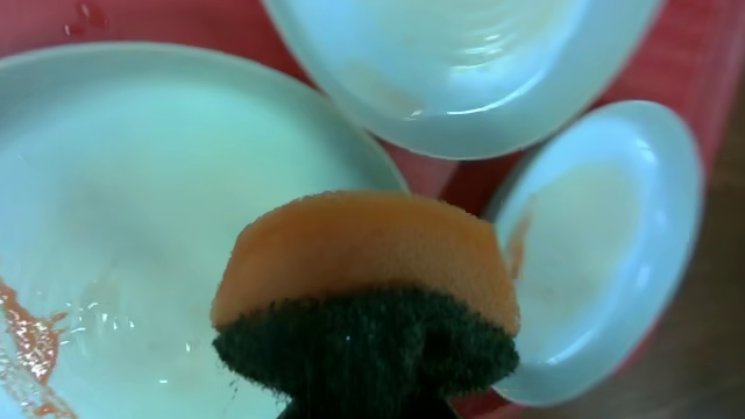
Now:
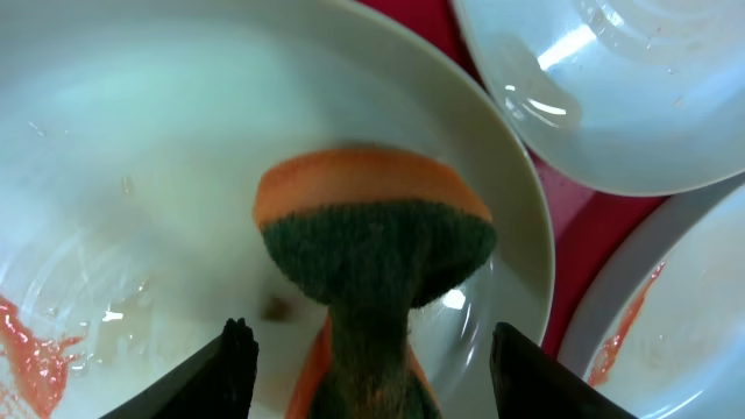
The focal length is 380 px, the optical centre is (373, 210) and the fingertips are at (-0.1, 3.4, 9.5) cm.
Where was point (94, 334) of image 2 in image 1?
[76, 311]
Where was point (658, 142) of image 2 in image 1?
[488, 120]
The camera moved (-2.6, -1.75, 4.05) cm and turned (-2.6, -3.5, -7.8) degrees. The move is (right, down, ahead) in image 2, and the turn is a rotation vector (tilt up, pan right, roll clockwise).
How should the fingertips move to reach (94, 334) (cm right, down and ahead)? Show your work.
Match in image 1: (76, 311)
Lens distortion: small
Corrected for the turn = (76, 311) rotated by (2.6, 3.5, 7.8) degrees = (105, 251)
Shift in y = 251 - 334 = -83 px
Pixels from centre = 251 - 210 = 41 px
Depth = (focal length * move down - pixels from centre * move ahead) / shift = (380 * (-1.75) - 41 * 4.05) / (-83) = (-665 - 166.05) / (-83) = -831.05 / (-83) = 10.0 cm
Right of the camera = (x - centre x) * depth / focal length = (94 - 373) * 10.0 / 380 = -7.3 cm
Down from the camera = (y - centre y) * depth / focal length = (334 - 210) * 10.0 / 380 = 3.3 cm
From the fingertips = (right, down, depth) - fingertips = (-7.3, 3.3, 10.0) - (-0.1, 3.4, 9.5) = (-7.2, -0.1, 0.5) cm
Would closing now pinch that exact spot? no
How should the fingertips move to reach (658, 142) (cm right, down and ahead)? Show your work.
Match in image 1: (488, 120)
Lens distortion: small
Corrected for the turn = (488, 120) rotated by (2.6, 3.5, 7.8) degrees = (528, 118)
Shift in x = 528 - 658 = -130 px
Pixels from centre = 528 - 373 = 155 px
Depth = (focal length * move right - pixels from centre * move ahead) / shift = (380 * (-2.6) - 155 * 4.05) / (-130) = (-988 - 627.75) / (-130) = -1615.75 / (-130) = 12.4 cm
Right of the camera = (x - centre x) * depth / focal length = (658 - 373) * 12.4 / 380 = 9.3 cm
Down from the camera = (y - centre y) * depth / focal length = (142 - 210) * 12.4 / 380 = -2.2 cm
From the fingertips = (right, down, depth) - fingertips = (9.3, -2.2, 12.4) - (-0.1, 3.4, 9.5) = (9.4, -5.6, 2.9) cm
Would closing now pinch that exact spot? no
